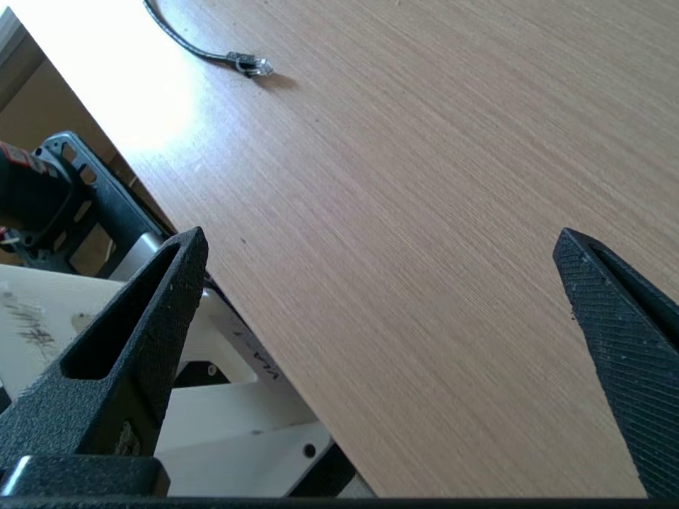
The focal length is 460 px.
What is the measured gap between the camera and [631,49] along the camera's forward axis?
253 millimetres

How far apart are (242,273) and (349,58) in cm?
16.9

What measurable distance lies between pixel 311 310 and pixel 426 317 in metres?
0.074

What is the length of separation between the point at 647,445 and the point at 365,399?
20.0cm

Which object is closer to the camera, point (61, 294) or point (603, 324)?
point (603, 324)

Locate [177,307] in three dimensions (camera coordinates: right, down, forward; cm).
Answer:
(-3.4, 1.1, 9.7)

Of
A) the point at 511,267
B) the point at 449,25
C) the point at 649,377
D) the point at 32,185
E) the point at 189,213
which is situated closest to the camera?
the point at 649,377

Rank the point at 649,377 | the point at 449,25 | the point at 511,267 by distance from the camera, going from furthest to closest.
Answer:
the point at 449,25 > the point at 511,267 > the point at 649,377

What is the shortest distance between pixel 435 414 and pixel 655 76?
0.222m

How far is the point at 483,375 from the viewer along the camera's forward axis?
0.247 meters

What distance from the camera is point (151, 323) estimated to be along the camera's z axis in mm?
84

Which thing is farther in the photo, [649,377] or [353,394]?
[353,394]

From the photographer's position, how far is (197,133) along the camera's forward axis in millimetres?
362

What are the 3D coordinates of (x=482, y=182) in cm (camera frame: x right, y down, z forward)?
(8.4, -4.3, 26.9)

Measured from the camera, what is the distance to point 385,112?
303 mm

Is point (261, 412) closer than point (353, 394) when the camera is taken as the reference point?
No

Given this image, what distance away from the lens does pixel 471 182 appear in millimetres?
271

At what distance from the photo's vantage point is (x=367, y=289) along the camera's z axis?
11.12 inches

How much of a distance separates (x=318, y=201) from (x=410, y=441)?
0.523 ft

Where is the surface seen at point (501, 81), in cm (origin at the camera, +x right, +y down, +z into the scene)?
(9.9, -10.5, 27.7)

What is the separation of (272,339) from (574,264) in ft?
0.734

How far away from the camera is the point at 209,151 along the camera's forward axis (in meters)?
0.354

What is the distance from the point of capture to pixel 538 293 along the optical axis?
0.245 meters
